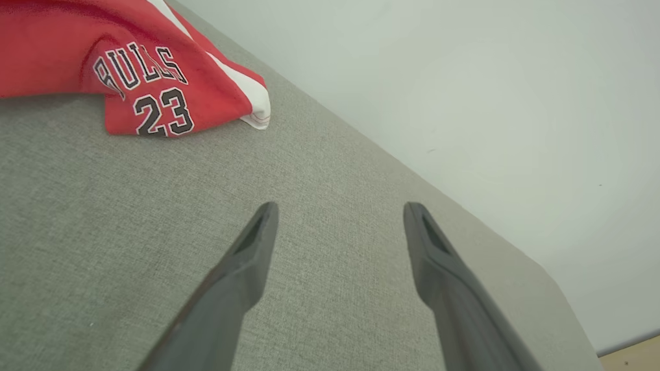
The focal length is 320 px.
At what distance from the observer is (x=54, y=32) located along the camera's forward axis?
0.155m

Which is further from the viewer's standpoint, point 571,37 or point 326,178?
point 571,37

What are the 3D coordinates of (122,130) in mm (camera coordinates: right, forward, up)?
(-126, 193, 33)

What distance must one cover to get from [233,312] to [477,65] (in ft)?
1.971

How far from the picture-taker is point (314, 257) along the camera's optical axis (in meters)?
0.234

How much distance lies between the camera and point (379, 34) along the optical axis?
20.58 inches

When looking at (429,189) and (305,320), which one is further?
(429,189)

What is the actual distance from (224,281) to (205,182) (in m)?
0.156

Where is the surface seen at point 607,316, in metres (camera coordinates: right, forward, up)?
(0.987, 1.073, -0.466)

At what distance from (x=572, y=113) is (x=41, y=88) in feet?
2.504

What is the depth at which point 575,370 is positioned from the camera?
1.385 feet

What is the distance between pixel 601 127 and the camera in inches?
23.96

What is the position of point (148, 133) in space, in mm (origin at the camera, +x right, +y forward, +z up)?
(-115, 201, 33)

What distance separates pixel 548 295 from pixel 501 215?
278 millimetres

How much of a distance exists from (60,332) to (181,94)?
144 mm

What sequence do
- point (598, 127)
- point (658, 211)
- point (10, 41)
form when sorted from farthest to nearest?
point (658, 211)
point (598, 127)
point (10, 41)

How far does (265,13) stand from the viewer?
51.3cm

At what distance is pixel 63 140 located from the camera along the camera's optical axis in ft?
0.576

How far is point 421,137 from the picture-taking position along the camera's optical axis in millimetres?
646

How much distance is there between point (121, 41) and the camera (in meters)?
0.177

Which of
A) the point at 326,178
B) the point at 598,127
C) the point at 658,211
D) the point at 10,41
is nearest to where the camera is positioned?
the point at 10,41

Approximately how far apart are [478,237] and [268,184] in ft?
1.178

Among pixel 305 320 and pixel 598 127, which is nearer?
pixel 305 320
